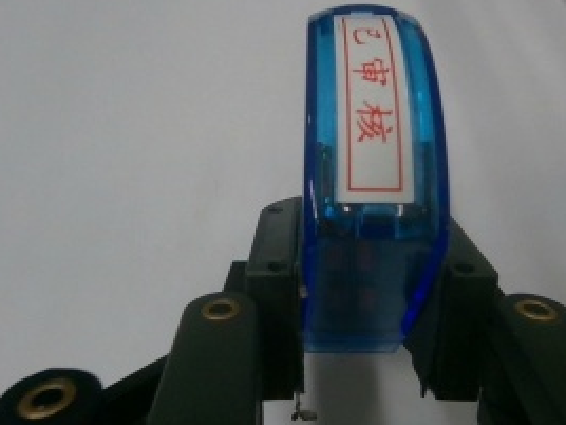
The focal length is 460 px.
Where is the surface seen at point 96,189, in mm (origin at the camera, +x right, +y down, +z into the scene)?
(-62, -8, 156)

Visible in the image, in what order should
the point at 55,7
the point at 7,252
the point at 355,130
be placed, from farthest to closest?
1. the point at 55,7
2. the point at 7,252
3. the point at 355,130

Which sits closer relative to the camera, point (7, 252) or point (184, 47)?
point (7, 252)

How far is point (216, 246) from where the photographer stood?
0.461ft

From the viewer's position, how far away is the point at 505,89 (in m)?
0.166

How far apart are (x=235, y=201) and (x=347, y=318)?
0.074 m

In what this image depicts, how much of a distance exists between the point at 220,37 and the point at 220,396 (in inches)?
6.72

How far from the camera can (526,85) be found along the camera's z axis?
0.547 ft

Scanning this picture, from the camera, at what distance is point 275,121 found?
166mm

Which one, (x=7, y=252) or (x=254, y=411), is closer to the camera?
(x=254, y=411)

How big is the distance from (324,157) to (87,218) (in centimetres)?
10.4

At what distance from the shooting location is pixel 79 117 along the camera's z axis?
0.175 metres

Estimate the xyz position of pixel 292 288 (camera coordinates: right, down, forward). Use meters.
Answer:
(0.002, 0.013, 0.077)

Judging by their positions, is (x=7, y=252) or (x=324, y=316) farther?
(x=7, y=252)

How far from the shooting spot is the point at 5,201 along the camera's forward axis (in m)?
0.157

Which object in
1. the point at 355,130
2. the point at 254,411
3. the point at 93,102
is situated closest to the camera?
the point at 254,411

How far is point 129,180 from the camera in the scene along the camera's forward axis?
15.7cm

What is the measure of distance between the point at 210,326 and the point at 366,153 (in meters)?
0.036

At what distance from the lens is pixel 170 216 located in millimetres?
148

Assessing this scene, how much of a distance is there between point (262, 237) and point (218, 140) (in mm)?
81

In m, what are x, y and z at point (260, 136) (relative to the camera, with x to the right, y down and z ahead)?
(-0.008, -0.027, 0.163)

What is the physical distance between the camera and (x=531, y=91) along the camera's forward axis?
165 millimetres

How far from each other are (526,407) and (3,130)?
18.8cm
